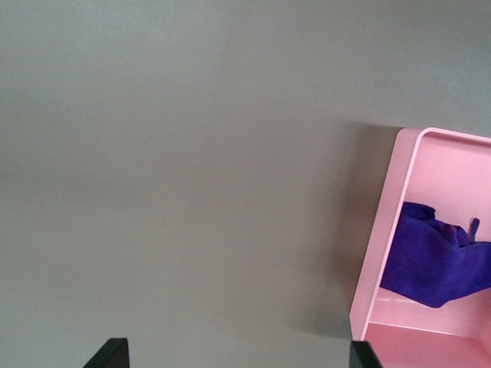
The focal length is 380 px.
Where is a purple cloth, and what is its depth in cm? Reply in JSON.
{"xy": [437, 266], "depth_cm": 51.3}
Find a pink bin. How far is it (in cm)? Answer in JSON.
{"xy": [486, 339], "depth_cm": 58.6}
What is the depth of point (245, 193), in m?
0.53
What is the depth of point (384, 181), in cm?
52.2
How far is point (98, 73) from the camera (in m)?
0.49
